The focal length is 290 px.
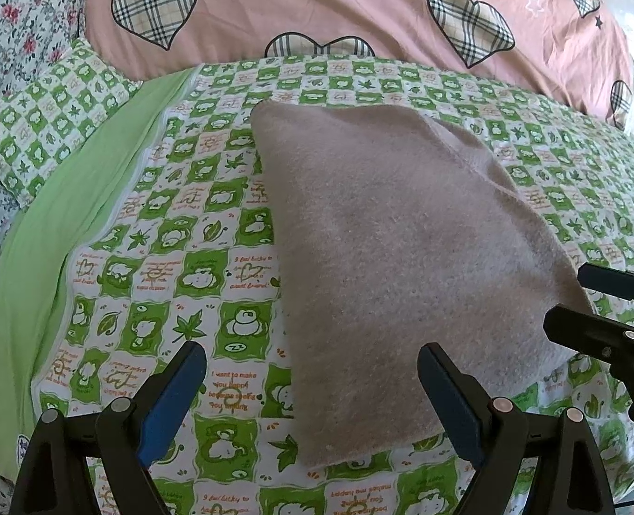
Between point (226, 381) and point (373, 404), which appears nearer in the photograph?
point (373, 404)

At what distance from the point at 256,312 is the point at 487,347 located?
0.154 m

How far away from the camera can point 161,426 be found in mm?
66

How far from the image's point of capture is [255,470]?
0.131 metres

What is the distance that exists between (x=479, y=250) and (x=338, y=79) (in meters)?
0.369

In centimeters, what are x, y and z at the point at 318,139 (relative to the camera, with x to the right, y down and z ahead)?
(0.1, -10.1, 23.2)

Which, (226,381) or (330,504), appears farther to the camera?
(226,381)

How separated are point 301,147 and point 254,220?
78 mm

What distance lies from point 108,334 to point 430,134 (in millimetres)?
333

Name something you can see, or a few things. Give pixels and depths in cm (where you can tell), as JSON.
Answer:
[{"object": "frog-print pillow", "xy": [51, 115]}, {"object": "green frog-print quilt", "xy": [167, 250], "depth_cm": 23.4}, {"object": "fuzzy pinkish-grey garment", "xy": [405, 269], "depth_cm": 16.1}]

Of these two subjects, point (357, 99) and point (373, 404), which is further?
point (357, 99)

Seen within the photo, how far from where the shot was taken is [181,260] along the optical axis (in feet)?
0.747

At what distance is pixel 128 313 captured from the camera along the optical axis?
0.638ft

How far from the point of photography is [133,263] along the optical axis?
0.223m

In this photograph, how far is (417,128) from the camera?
0.247m

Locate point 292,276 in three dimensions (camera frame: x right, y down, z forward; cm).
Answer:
(-1.4, 1.1, 16.6)

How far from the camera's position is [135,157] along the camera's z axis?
0.324 metres

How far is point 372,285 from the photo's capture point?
0.511 ft
